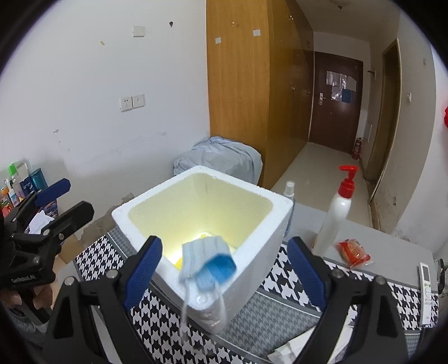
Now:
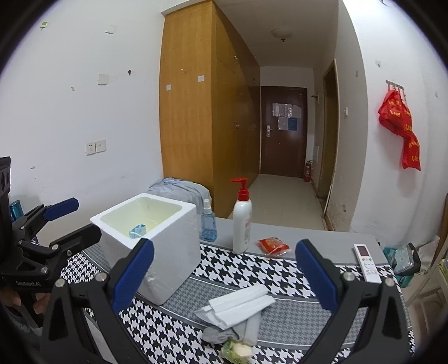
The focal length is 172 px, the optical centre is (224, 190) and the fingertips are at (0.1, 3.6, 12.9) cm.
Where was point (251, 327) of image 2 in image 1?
out of view
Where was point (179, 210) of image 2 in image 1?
[270, 210]
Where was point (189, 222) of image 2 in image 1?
[282, 229]
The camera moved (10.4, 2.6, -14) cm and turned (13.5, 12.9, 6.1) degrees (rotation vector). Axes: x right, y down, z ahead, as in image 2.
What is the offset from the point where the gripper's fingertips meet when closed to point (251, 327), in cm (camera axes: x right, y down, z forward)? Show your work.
In image 1: out of view, so can't triangulate
Depth ≈ 20.2 cm
Right of the camera ≈ 4.3 cm
Down from the camera ≈ 21.4 cm
Offset = (right, down, depth) − fingertips = (4.3, 21.4, 20.2) − (0.1, 3.6, 12.9) = (4.2, 17.8, 7.3) cm
Between the fingers? no
